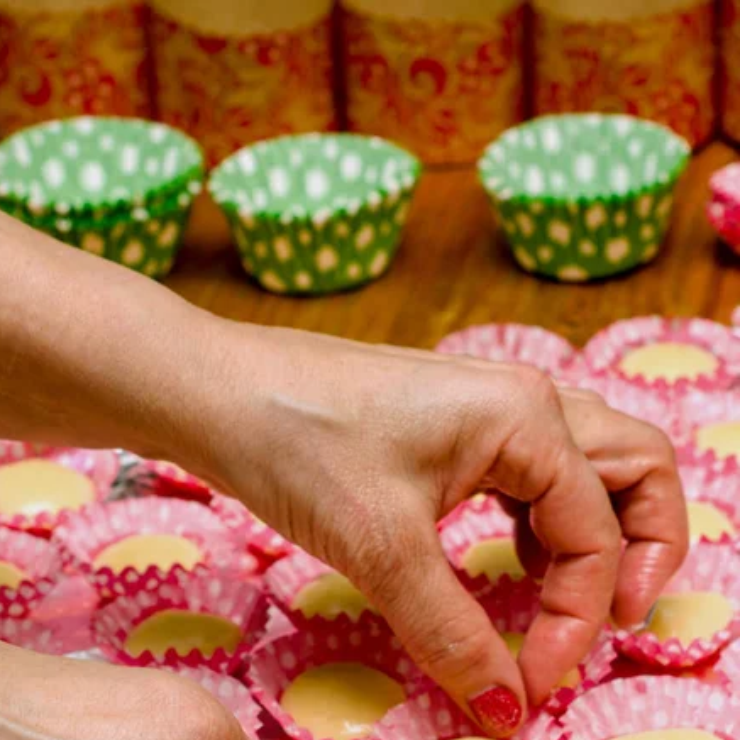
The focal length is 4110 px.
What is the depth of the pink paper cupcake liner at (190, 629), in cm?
131.5
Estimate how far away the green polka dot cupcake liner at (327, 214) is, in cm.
147.5
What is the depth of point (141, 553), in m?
1.344
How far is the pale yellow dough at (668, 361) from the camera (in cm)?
140.6
